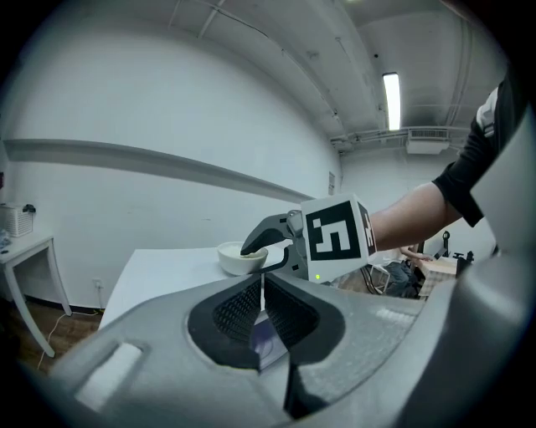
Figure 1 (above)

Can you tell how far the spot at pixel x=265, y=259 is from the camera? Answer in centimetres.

22.2 centimeters.

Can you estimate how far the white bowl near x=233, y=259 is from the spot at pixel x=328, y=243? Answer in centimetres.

14.9 centimeters.

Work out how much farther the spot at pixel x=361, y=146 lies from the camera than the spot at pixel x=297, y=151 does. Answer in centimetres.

92.2 centimeters.

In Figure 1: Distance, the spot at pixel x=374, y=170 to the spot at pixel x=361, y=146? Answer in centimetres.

74.6 centimeters.

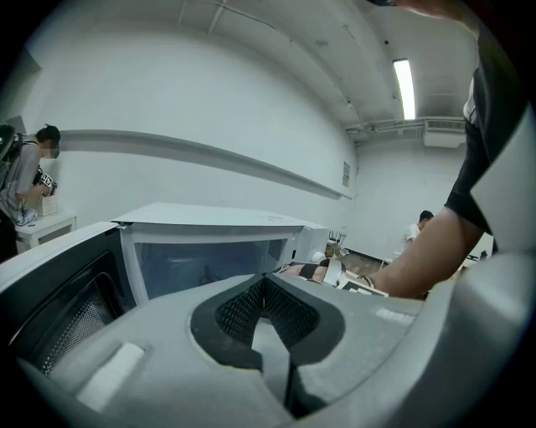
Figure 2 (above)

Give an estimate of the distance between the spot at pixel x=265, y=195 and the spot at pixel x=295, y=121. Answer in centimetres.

112.3 centimeters.

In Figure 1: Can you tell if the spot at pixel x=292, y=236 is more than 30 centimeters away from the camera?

No.

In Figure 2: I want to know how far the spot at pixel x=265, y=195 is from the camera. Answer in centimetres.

158.0 centimeters.

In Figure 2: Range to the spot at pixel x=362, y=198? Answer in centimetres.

286.5 centimeters.

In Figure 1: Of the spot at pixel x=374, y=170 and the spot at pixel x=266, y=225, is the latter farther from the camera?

No.

